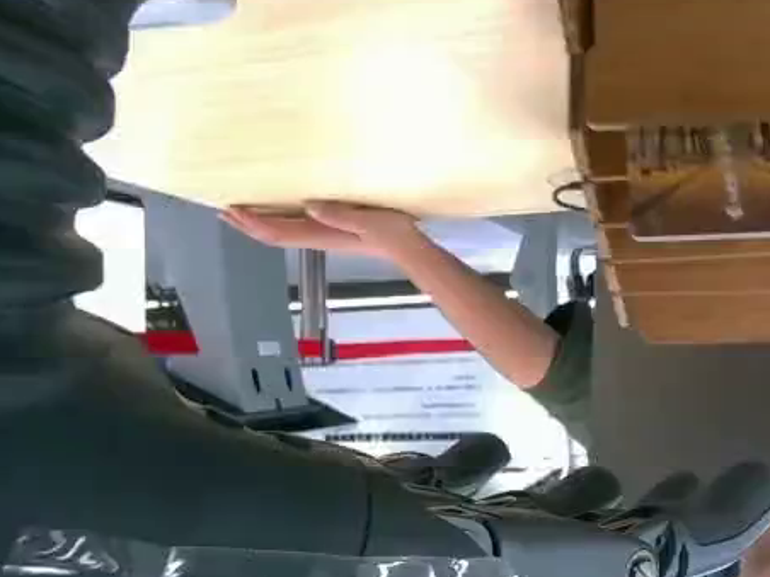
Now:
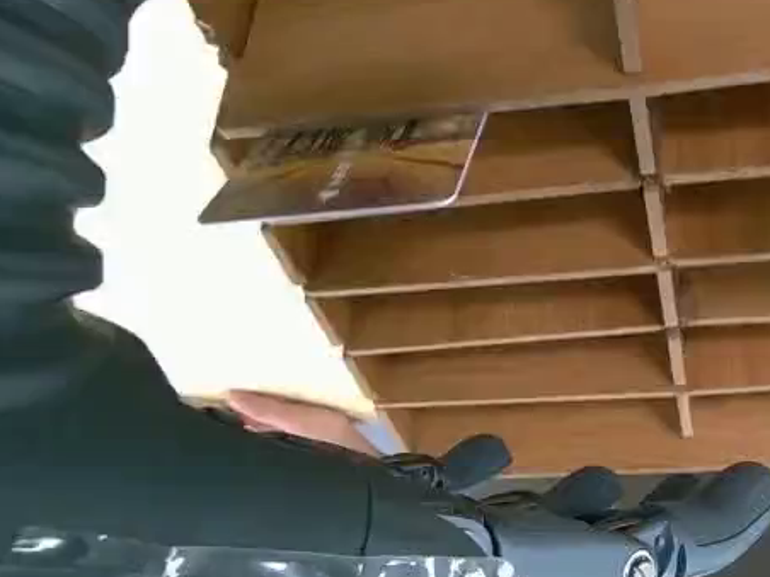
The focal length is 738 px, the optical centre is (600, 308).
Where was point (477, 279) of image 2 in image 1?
hidden
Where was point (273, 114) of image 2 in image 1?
[637, 111]
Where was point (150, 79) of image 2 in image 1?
out of view
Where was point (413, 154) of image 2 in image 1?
out of view
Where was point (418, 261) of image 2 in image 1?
hidden
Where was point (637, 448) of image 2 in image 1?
out of view
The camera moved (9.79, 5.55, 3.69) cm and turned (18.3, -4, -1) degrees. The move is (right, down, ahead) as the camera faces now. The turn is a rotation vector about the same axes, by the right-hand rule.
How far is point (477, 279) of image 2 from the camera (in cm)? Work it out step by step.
Match in image 1: hidden, so can't triangulate
Estimated depth ≈ 19.3 cm
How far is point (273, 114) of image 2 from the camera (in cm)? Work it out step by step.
Match in image 1: (637, 111)
Lens distortion: small
Without the rotation = (637, 111) rotated by (-18.3, 4, 1) degrees = (689, 352)
Disparity in x = 689 - 273 = 416 px
Pixels from centre = 689 - 600 = 89 px
Depth = (focal length · move right - pixels from centre · move ahead) / disparity = (738 · 9.79 - 89 · 3.69) / 416 = (7225.02 - 328.41) / 416 = 6896.61 / 416 = 16.6 cm
